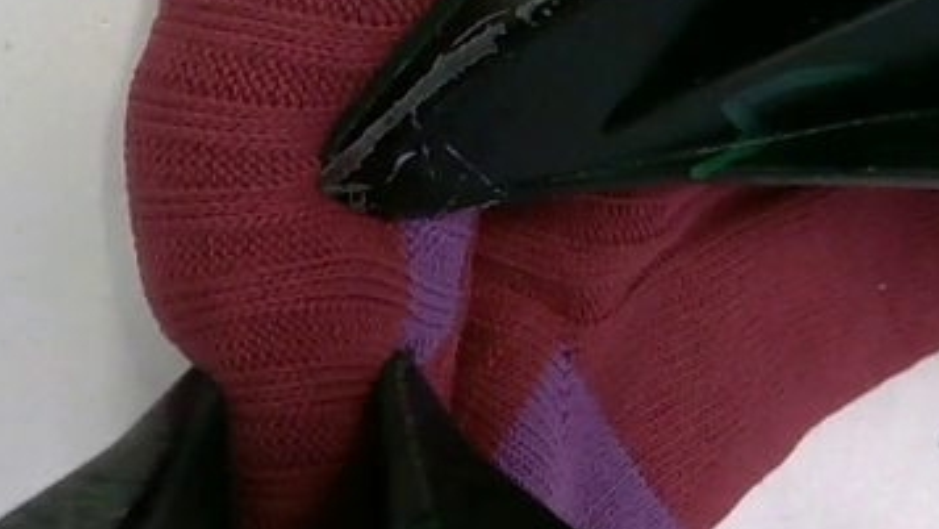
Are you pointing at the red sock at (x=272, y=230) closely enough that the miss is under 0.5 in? nope
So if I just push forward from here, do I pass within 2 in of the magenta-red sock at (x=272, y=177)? yep
